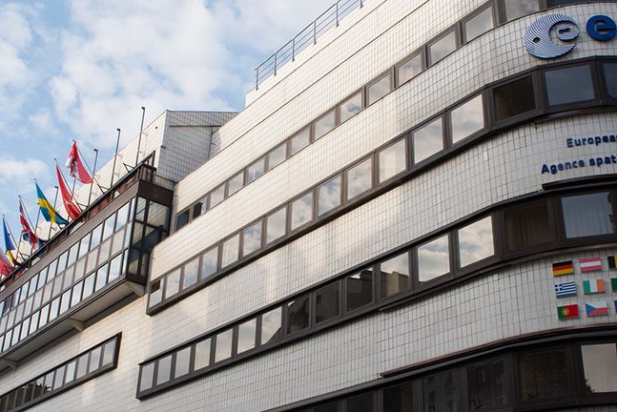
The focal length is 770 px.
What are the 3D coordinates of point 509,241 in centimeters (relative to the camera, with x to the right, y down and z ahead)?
(443, 80, 1720)

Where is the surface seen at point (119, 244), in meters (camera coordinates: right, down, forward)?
(-8.16, 1.67, 32.95)

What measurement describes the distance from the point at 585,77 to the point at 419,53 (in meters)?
5.81

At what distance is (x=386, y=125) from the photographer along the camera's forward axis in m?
22.6

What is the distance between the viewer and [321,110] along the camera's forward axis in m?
26.2

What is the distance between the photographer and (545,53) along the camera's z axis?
18.9m

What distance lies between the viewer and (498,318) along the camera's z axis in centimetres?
1660

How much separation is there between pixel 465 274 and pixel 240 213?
1185 cm

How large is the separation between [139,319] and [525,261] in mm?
18985

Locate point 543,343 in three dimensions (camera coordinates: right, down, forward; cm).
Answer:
(470, 278, 1554)

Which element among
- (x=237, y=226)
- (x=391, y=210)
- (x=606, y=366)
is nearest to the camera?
(x=606, y=366)

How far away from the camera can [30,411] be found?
3772cm

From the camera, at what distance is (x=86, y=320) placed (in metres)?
35.5

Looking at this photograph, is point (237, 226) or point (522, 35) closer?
point (522, 35)

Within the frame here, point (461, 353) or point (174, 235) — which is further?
point (174, 235)

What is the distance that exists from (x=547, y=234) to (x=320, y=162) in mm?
9612

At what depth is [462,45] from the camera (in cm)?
2106

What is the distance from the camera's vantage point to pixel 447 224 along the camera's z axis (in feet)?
62.0

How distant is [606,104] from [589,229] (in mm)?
3082

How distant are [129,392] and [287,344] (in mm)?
10207

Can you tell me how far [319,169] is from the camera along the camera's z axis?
24.8m

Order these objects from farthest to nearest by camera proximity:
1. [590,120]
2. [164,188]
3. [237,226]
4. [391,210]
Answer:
[164,188] > [237,226] > [391,210] > [590,120]
